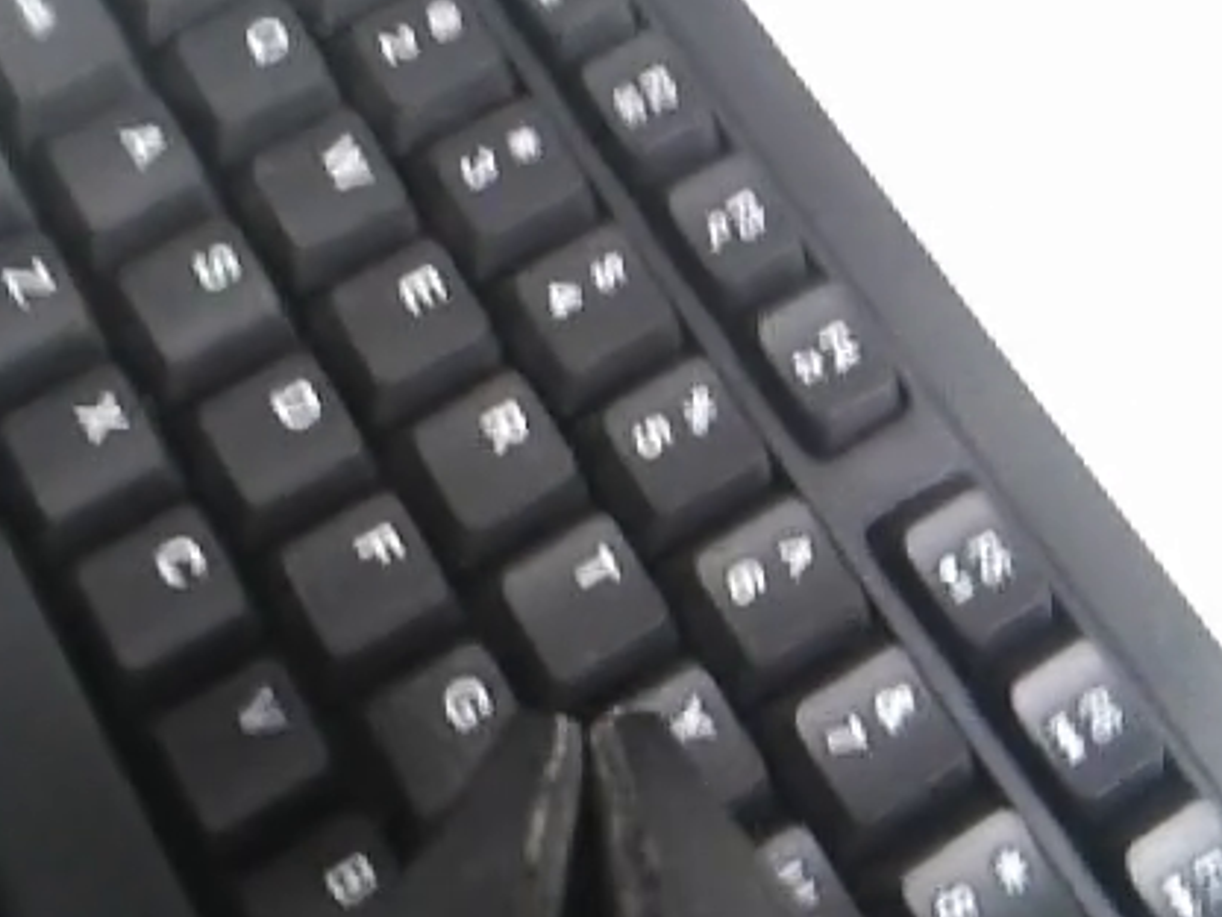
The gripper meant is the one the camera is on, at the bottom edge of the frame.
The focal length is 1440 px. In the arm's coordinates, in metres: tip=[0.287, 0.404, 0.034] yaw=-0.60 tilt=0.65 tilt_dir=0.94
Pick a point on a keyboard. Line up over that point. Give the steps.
Keyboard: at (262, 313)
Spot straight below the gripper: (568, 897)
Offset right in the picture ≈ -0.034 m
Offset up in the picture ≈ 0.063 m
Picture right, in the arm's axes = (cos(yaw), sin(yaw)) = (cos(-0.60), sin(-0.60)) = (0.825, -0.565)
Picture up, in the arm's axes = (-sin(yaw), cos(yaw)) = (0.565, 0.825)
Move = offset right · picture right + offset up · picture up = -0.034 · (0.825, -0.565) + 0.063 · (0.565, 0.825) = (0.008, 0.071) m
New position = tip + move = (0.287, 0.404) + (0.008, 0.071) = (0.295, 0.475) m
Distance to move = √(0.008² + 0.071²) = 0.071 m
Lined up to begin with (within 0.02 m)? 0.071 ≥ 0.02, so no
